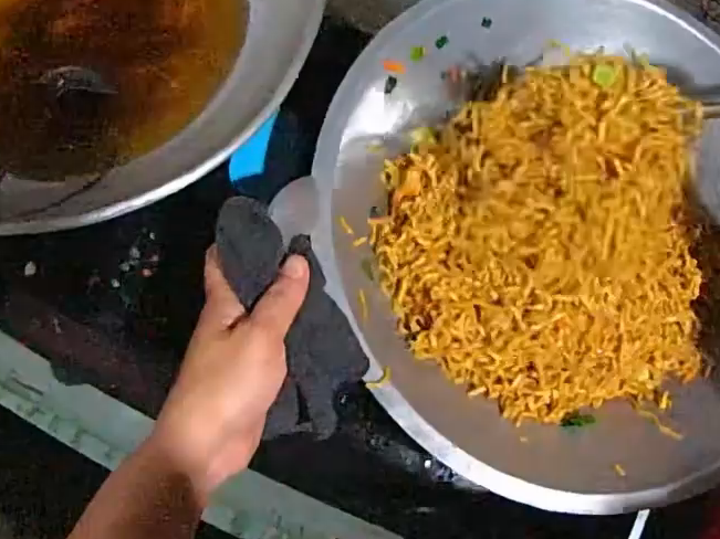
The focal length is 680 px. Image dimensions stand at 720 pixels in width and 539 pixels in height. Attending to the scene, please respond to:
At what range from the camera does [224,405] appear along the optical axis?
0.991 feet

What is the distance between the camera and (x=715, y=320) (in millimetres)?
461

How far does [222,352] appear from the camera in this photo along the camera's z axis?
0.306 meters

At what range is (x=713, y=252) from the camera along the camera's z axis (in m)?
0.471
